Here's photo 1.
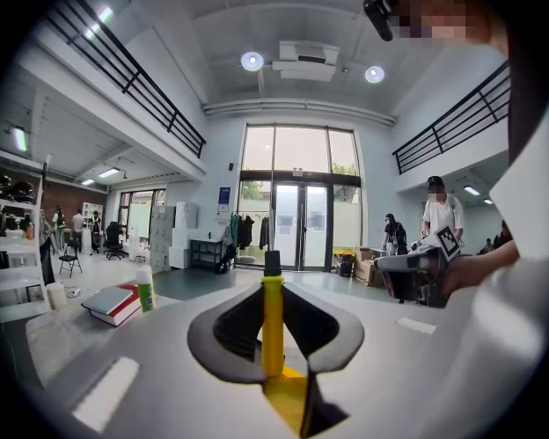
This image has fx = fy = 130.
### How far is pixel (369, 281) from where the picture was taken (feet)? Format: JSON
{"estimate_ft": 7.8}

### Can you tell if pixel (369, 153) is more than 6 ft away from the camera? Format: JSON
{"estimate": true}

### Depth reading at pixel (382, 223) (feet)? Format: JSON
{"estimate_ft": 10.3}

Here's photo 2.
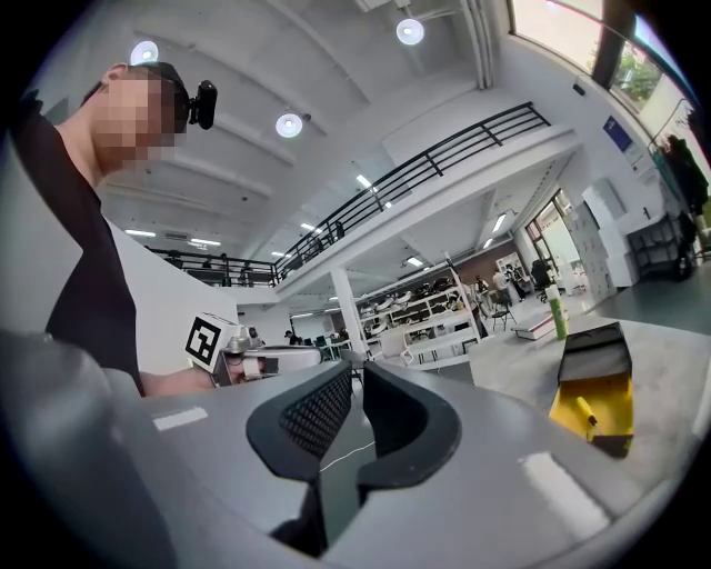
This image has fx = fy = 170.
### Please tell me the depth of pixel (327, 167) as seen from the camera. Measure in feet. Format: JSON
{"estimate_ft": 14.4}

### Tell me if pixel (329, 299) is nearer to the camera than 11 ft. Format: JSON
{"estimate": false}

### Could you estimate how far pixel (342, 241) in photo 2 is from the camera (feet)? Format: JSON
{"estimate_ft": 11.3}

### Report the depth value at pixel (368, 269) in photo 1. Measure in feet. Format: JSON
{"estimate_ft": 8.1}

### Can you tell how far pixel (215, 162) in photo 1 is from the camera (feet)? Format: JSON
{"estimate_ft": 11.4}

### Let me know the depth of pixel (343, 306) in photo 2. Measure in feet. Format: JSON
{"estimate_ft": 11.5}

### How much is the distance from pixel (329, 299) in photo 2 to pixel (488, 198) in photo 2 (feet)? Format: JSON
{"estimate_ft": 18.6}

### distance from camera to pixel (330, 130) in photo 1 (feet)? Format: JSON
{"estimate_ft": 12.3}

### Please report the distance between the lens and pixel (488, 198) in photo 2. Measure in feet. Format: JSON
{"estimate_ft": 8.9}

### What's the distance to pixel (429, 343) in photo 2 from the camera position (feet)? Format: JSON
{"estimate_ft": 9.6}

